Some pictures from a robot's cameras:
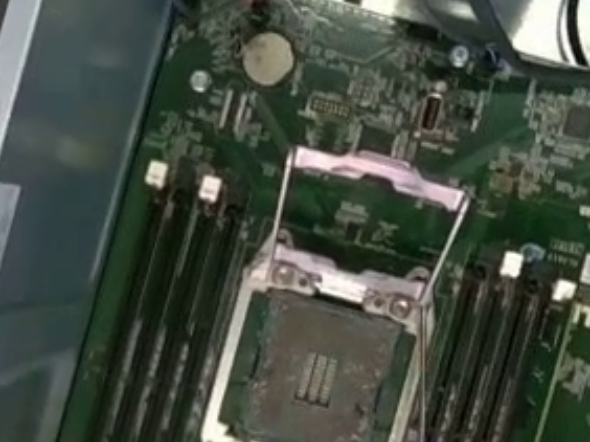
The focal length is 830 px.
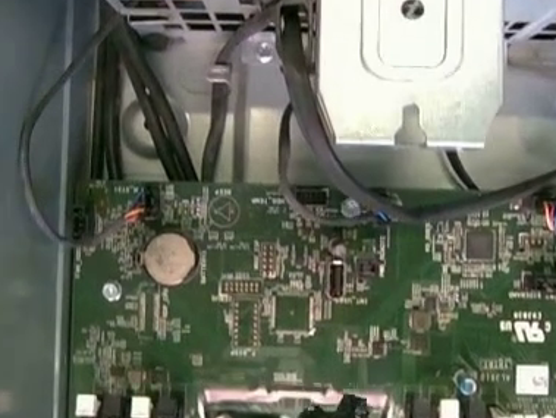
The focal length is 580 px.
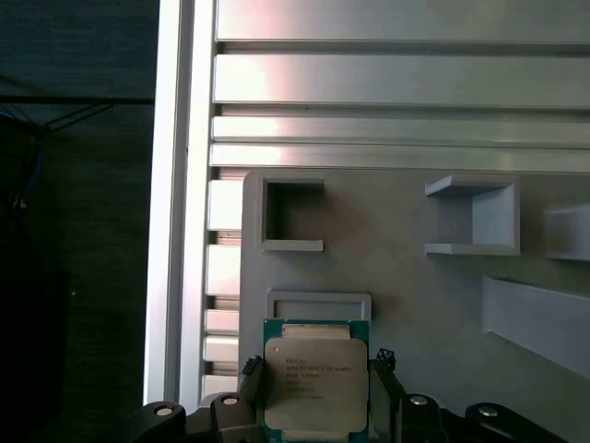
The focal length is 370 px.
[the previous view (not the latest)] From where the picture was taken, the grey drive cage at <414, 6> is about 151 mm away.
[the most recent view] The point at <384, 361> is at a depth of 153 mm.
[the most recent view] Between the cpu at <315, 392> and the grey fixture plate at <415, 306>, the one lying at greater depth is the grey fixture plate.
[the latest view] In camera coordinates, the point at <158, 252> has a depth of 226 mm.
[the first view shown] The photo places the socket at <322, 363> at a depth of 319 mm.
